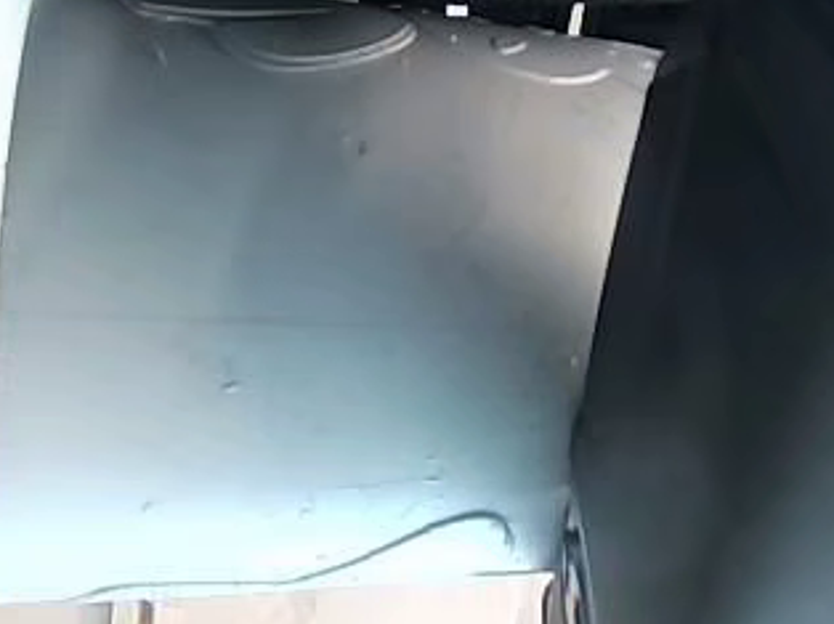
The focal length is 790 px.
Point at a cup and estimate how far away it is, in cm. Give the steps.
Location: (269, 314)
Endpoints: (269, 588), (346, 3)
Apparent size = √((346 - 269)² + (588 - 3)²) = 590 px
Physical size ≈ 5.5 cm
Depth = focal length · physical size / apparent size = 790 · 5.5 / 590 = 7.4 cm
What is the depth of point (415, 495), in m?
0.073
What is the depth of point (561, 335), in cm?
7.5
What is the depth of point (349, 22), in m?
0.077
